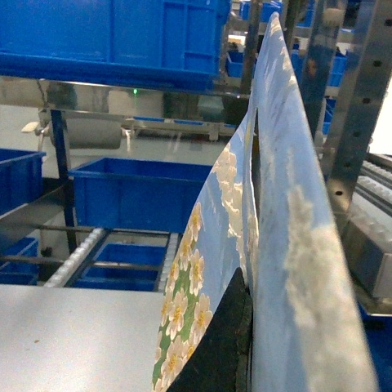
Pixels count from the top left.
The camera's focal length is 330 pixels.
Report the depth value at the table near (24,334).
A: 487 mm
B: 166 mm
C: 97 mm
D: 284 mm
A
How far away from the viewer does the flower gift bag near (283,195) sit?
A: 77 mm
B: 42 mm
A
Given the spot at (54,280) and the spot at (69,31), return the one closer to the camera.
A: the spot at (69,31)
B: the spot at (54,280)
A
Depth estimate for the spot at (45,177), please.
A: 1269 mm
B: 2422 mm
C: 4622 mm
D: 665 mm
A
